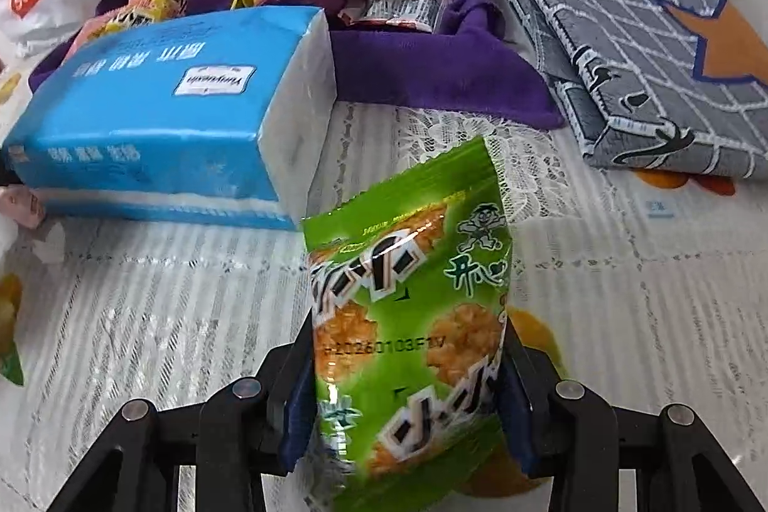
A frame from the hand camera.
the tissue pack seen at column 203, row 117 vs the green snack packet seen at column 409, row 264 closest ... green snack packet
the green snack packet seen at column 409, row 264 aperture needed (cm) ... 4.3
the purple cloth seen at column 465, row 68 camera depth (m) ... 0.172
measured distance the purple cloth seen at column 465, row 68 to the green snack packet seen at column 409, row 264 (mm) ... 124
